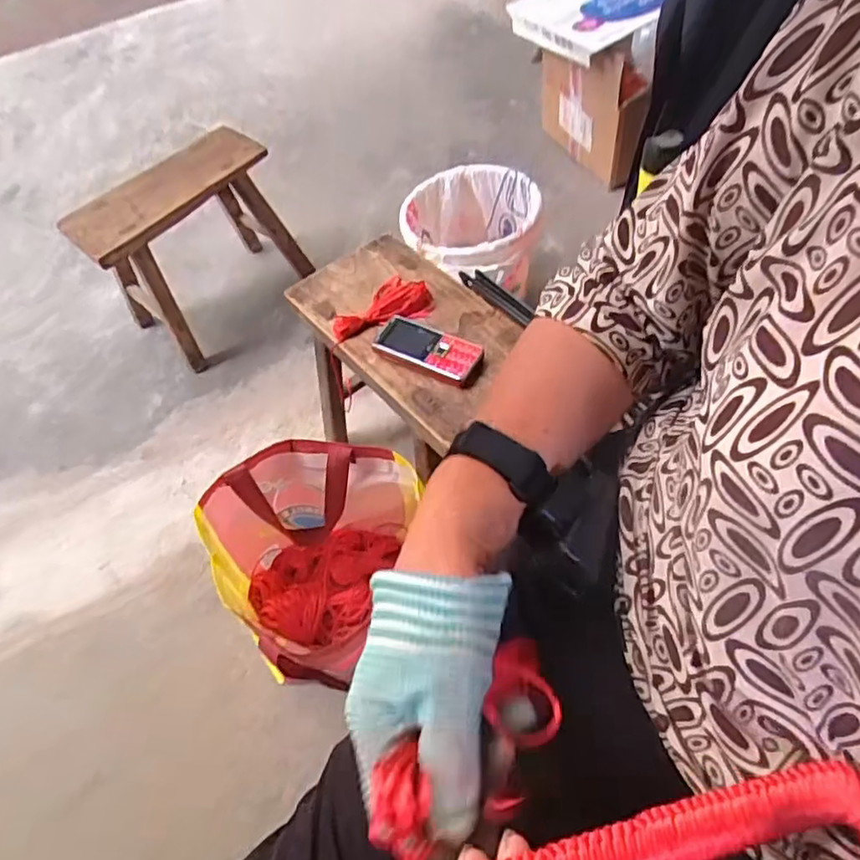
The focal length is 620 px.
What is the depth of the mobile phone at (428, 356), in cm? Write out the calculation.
Opposite edges: (379, 332), (481, 370)
True size across the line of sight ≈ 12.5 cm
Size in the image = sqrt((481 - 379)^2 + (370 - 332)^2) = 109 px
Depth = focal length * true size / size in the image = 620 * 12.5 / 109 = 71.1 cm
